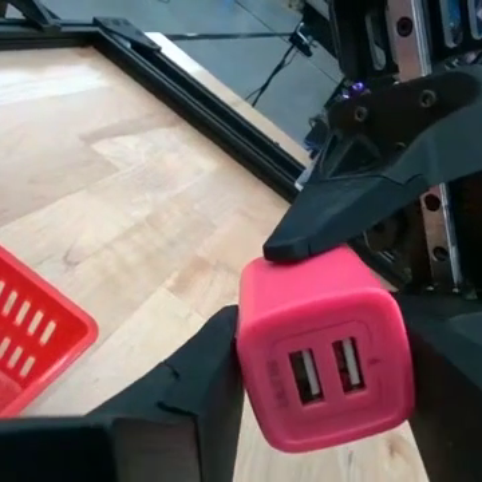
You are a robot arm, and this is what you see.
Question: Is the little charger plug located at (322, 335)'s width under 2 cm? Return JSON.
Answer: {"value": false}

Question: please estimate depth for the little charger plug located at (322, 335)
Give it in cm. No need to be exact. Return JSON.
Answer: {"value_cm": 8}

